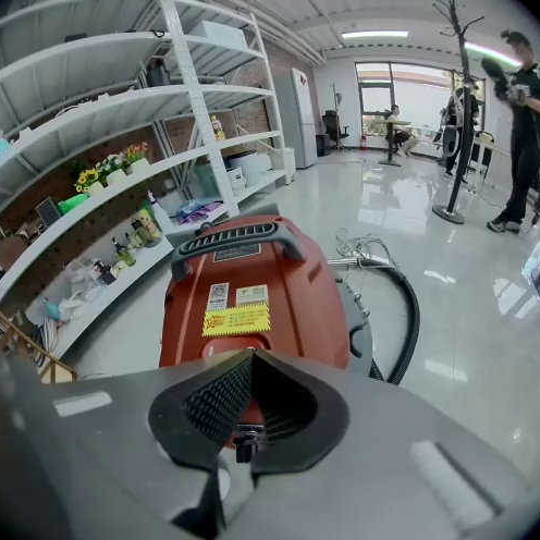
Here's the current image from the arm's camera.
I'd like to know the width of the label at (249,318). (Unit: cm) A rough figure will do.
Something like 2cm.
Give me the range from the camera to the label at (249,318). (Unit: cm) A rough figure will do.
It's 13cm away.
